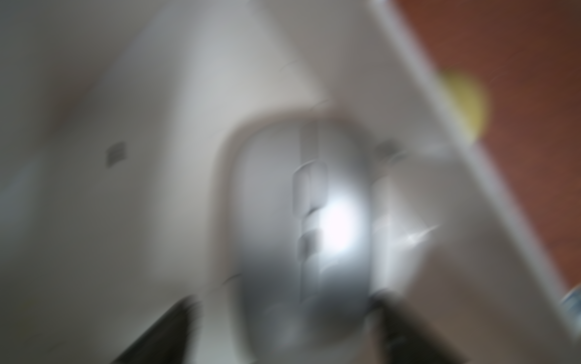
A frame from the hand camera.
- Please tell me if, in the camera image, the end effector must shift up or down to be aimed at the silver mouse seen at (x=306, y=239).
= up
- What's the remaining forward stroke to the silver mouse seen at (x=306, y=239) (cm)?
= 0.6
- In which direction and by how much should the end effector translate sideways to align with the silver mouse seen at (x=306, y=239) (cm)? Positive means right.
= 0.9
